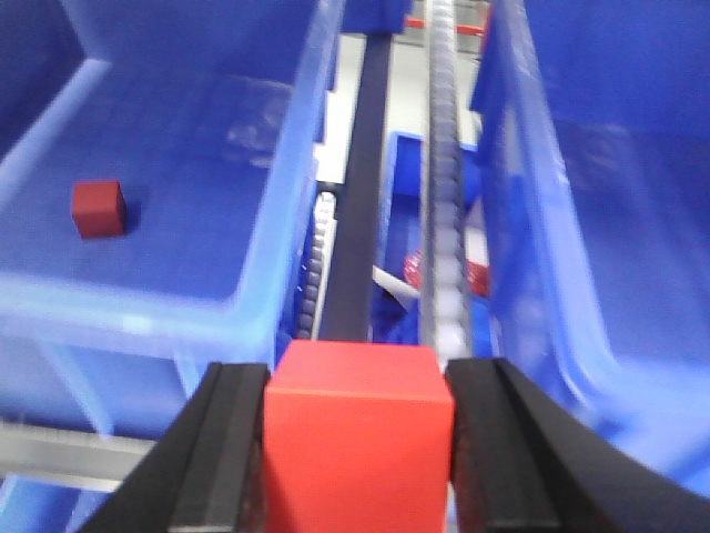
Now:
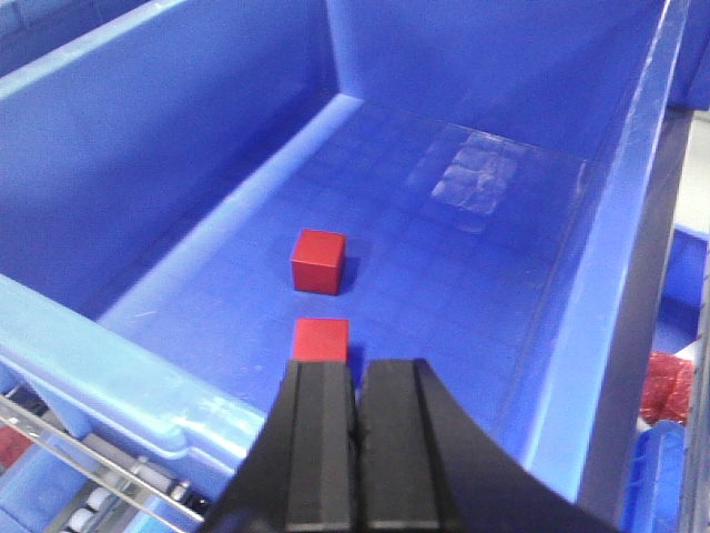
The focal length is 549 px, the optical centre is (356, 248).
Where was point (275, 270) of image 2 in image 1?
[59, 228]
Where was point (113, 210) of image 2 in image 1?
out of view
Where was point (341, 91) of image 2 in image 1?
[87, 56]
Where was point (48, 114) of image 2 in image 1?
out of view
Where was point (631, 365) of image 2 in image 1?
[363, 230]
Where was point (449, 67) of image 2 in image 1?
[184, 20]
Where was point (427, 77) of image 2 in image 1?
[167, 31]
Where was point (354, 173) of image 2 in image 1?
[118, 130]
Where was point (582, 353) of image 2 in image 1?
[280, 201]
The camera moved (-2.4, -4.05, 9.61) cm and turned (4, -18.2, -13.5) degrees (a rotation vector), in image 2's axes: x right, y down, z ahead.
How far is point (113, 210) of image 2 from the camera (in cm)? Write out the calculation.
Match in image 1: out of view, so can't triangulate
Estimated depth ~ 41.8 cm
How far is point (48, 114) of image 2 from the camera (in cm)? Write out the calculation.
Match in image 1: out of view, so can't triangulate
Estimated depth ~ 34.5 cm
